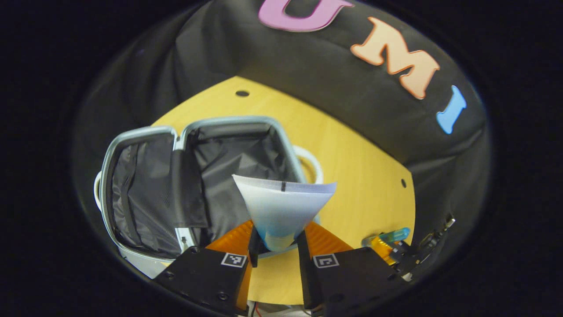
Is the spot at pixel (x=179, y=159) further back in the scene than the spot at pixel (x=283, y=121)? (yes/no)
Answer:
no
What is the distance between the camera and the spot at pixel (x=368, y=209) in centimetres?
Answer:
Approximately 34.7 centimetres.
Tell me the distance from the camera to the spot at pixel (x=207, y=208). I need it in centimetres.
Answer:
That's 22.8 centimetres.
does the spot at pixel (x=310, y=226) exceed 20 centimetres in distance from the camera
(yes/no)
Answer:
no
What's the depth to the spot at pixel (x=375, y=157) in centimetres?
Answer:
Looks like 49.9 centimetres.
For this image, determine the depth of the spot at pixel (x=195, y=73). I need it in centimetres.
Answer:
I'd say 52.0 centimetres.
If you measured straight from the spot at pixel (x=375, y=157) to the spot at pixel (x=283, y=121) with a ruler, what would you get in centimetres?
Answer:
Somewhere around 41.5 centimetres.
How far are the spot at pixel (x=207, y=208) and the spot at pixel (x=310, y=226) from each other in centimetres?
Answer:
I'd say 20.3 centimetres.
